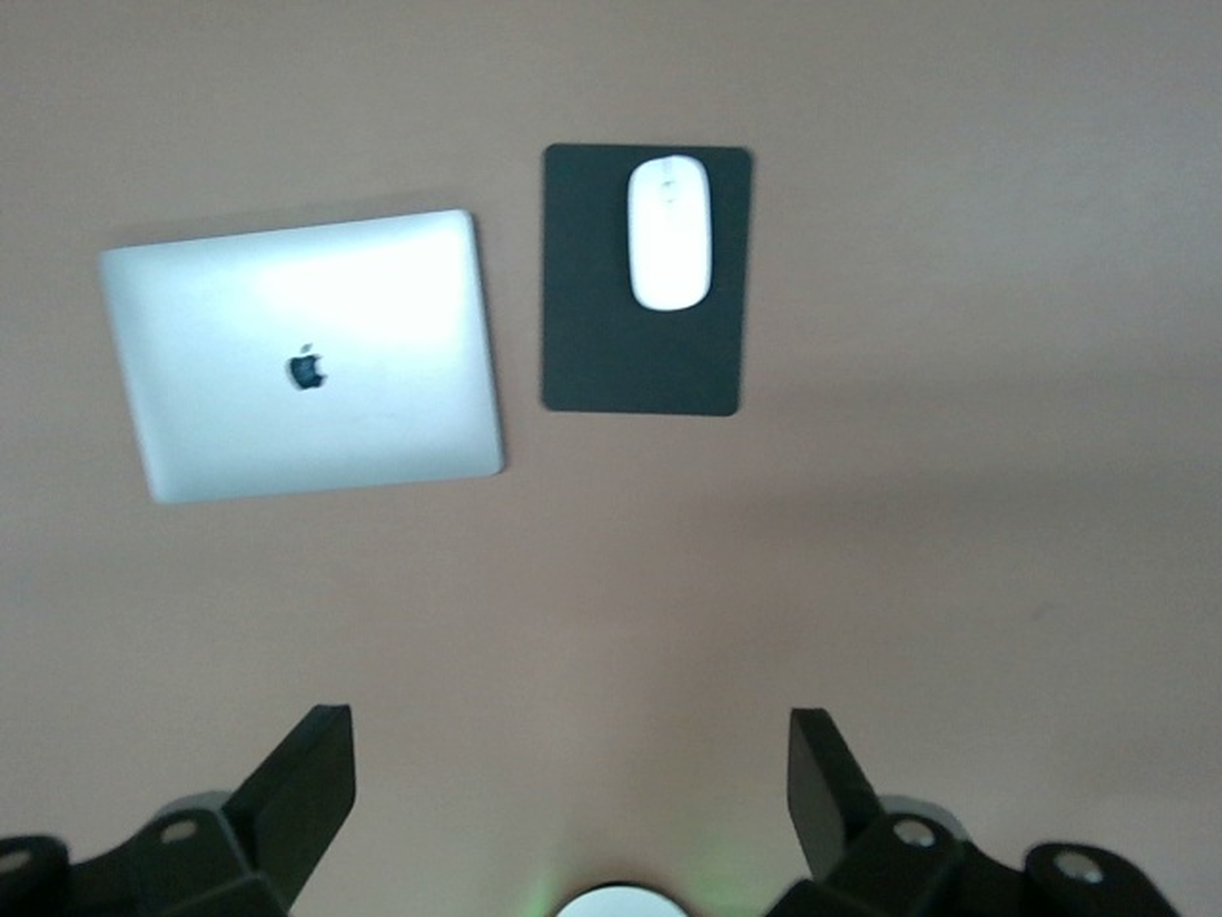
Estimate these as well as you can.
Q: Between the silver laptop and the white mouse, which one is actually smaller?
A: the white mouse
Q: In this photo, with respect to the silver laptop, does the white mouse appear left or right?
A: right
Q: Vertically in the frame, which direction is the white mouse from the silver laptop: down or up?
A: up
